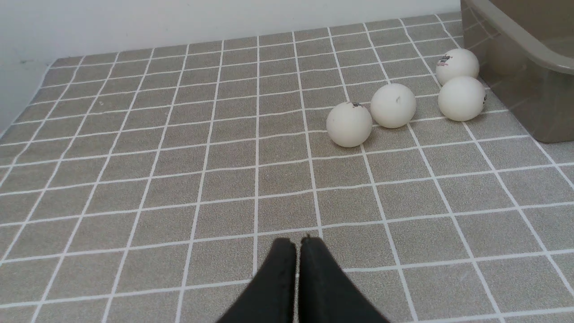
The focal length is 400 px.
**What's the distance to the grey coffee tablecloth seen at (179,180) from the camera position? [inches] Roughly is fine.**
14 in

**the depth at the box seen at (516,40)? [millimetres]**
301 mm

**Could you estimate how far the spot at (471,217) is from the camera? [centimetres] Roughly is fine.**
29 cm

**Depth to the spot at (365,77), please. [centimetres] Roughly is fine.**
44 cm

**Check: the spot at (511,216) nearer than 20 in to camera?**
yes

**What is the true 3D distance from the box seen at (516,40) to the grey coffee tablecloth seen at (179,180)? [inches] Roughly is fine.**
11 in

